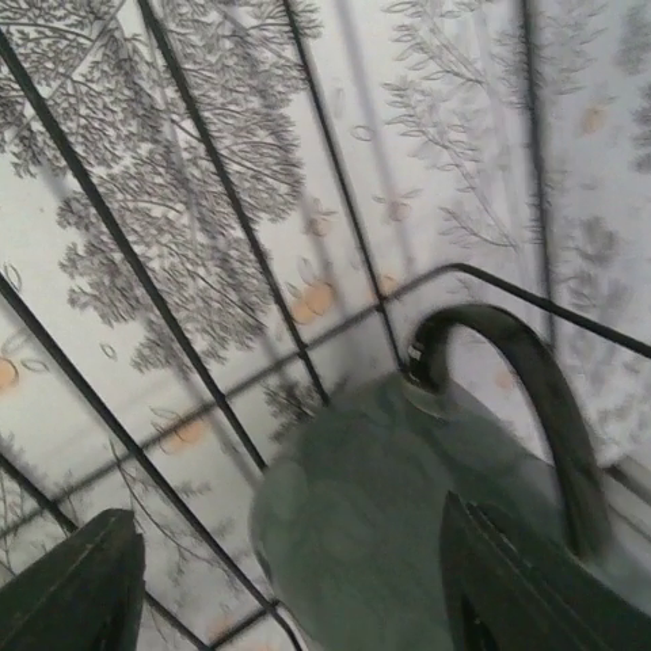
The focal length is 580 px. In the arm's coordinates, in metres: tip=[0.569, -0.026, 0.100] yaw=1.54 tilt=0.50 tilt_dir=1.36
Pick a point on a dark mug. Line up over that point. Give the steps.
Dark mug: at (366, 530)
Going straight down, the gripper lands at: (156, 310)
Gap right in the picture ≈ 0.028 m
Gap up in the picture ≈ -0.037 m
Picture right, in the arm's axes = (cos(yaw), sin(yaw)) = (cos(1.54), sin(1.54)) = (0.031, 1.000)
Picture up, in the arm's axes = (-sin(yaw), cos(yaw)) = (-1.000, 0.031)
Move = gap right × picture right + gap up × picture up = 0.028 × (0.031, 1.000) + (-0.037) × (-1.000, 0.031) = (0.038, 0.027) m
New position = tip + move = (0.569, -0.026) + (0.038, 0.027) = (0.607, 0.001) m
Length of the move = √(0.038² + 0.027²) = 0.047 m
Lined up before moving (within 0.02 m)? 0.047 ≥ 0.02, so no
